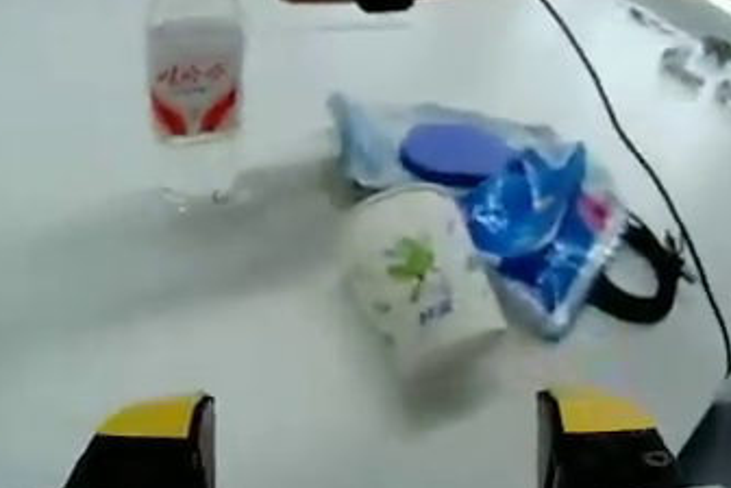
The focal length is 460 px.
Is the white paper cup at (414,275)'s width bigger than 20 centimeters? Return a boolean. False
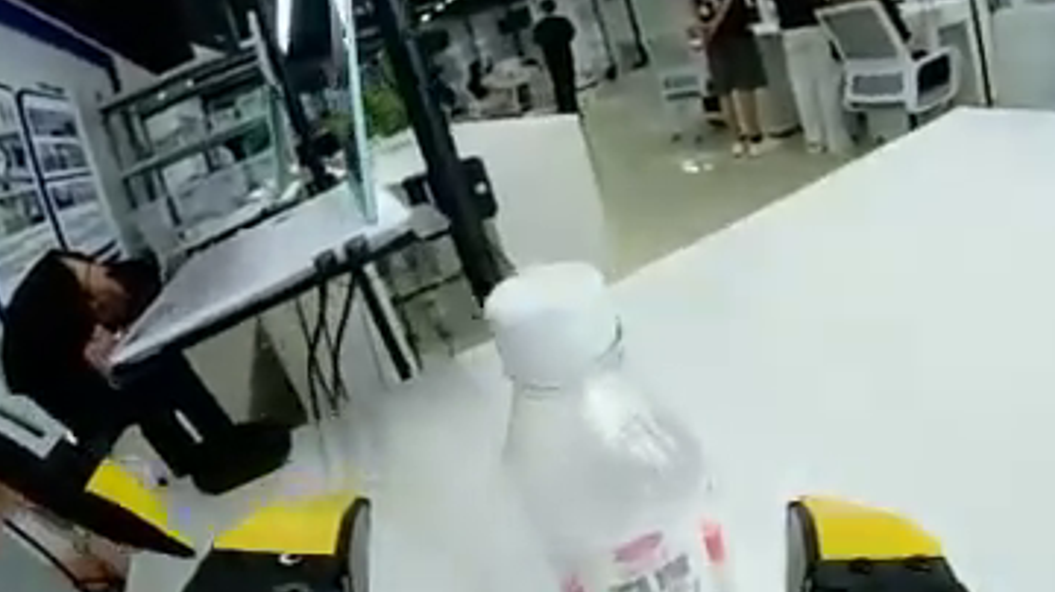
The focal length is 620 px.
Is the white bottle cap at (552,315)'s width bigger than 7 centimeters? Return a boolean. False
